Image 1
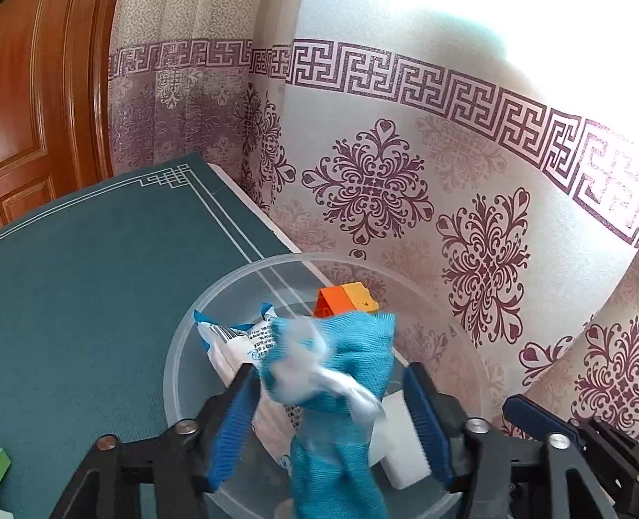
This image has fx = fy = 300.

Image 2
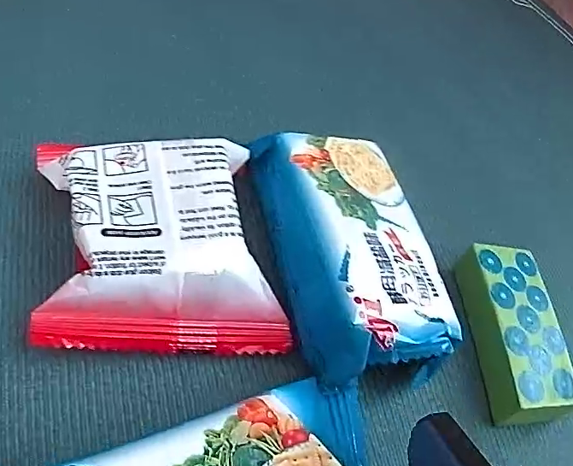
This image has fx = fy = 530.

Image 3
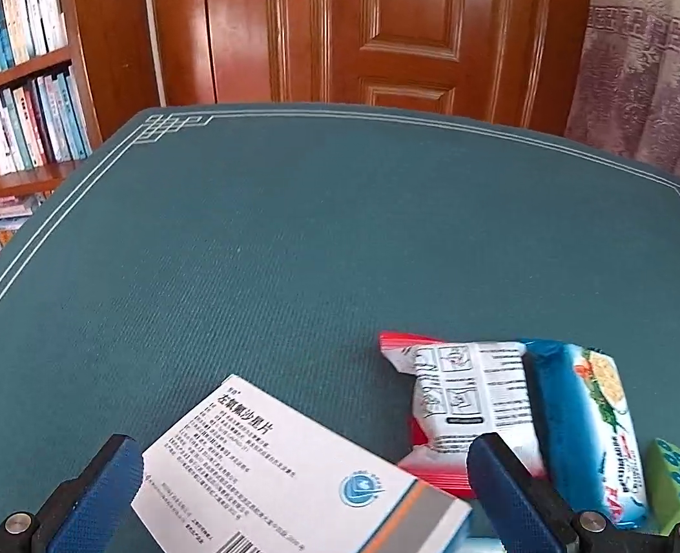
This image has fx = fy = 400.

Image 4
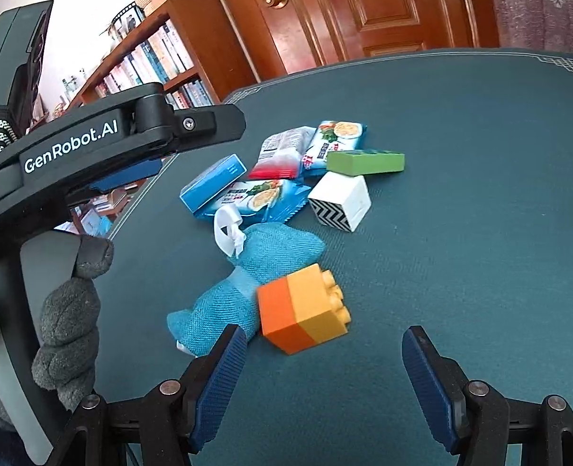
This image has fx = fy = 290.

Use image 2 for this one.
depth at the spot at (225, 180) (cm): 14.5
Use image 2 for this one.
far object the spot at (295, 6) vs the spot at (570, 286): spot at (295, 6)
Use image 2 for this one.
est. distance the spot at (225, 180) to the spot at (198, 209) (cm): 1.4
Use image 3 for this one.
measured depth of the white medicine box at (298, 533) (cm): 8.7
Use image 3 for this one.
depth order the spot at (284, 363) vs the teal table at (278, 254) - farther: teal table at (278, 254)
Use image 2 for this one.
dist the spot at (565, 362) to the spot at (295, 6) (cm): 23.9
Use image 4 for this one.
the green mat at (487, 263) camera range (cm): 14.2
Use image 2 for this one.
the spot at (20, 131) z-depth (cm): 17.4
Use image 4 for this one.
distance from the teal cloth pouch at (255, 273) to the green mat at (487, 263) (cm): 14.0
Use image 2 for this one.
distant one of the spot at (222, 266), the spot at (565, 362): spot at (565, 362)
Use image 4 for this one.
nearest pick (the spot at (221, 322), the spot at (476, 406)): spot at (476, 406)
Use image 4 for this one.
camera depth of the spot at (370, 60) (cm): 46.1
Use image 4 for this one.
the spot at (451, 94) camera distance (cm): 28.1
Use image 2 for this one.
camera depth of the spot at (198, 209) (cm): 13.6
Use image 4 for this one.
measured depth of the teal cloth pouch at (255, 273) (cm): 17.4
